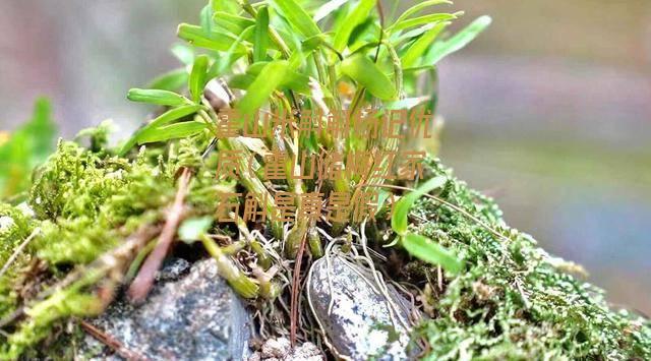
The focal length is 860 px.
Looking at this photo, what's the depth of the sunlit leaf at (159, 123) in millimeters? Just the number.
325

